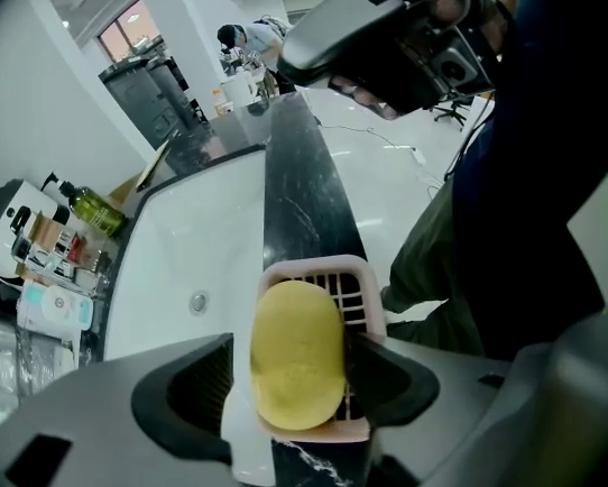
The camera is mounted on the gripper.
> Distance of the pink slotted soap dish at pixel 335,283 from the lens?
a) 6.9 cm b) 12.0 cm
b
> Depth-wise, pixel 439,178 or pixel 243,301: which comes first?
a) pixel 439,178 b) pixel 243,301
b
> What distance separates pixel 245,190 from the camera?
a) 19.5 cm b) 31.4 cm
b
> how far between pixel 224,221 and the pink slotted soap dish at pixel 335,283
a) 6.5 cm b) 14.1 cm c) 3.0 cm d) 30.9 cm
d
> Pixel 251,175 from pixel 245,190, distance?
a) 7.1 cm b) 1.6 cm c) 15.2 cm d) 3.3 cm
d
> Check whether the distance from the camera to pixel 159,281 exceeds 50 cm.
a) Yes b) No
b
